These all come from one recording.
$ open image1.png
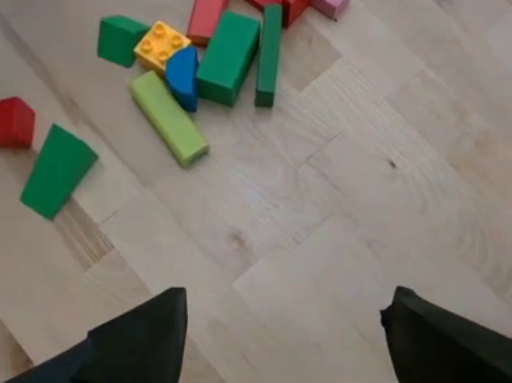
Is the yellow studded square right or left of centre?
left
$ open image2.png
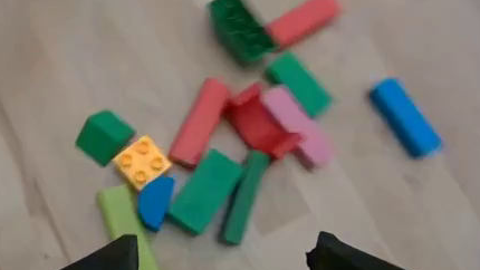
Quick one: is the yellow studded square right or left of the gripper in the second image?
left
